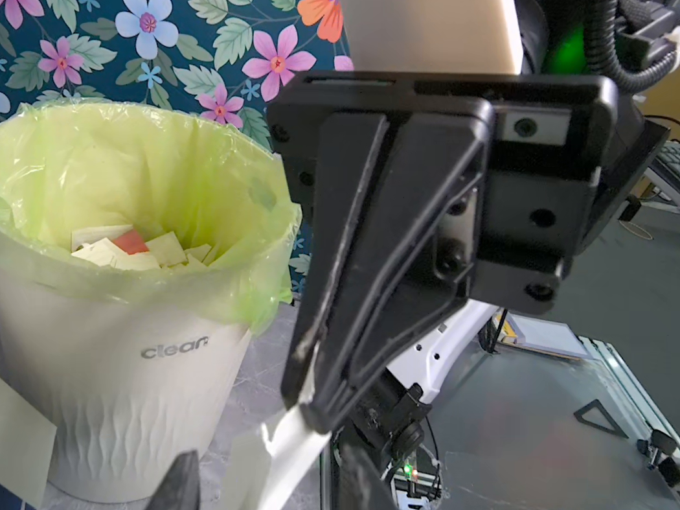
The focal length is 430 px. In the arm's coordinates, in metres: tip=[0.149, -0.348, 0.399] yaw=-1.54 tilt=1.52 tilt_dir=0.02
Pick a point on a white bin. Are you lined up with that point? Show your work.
White bin: at (120, 347)
Going straight down, the gripper lands at: (274, 481)
Gap right in the picture ≈ -0.080 m
Gap up in the picture ≈ 0.166 m
Picture right, in the arm's axes = (cos(yaw), sin(yaw)) = (cos(-1.54), sin(-1.54)) = (0.031, -1.000)
Picture up, in the arm's axes = (-sin(yaw), cos(yaw)) = (1.000, 0.031)
Move = gap right × picture right + gap up × picture up = -0.080 × (0.031, -1.000) + 0.166 × (1.000, 0.031) = (0.164, 0.085) m
Target = tip + move = (0.149, -0.348) + (0.164, 0.085) = (0.313, -0.263) m
Length of the move = √(0.164² + 0.085²) = 0.185 m
Lined up (within 0.02 m)? 0.185 ≥ 0.02, so no
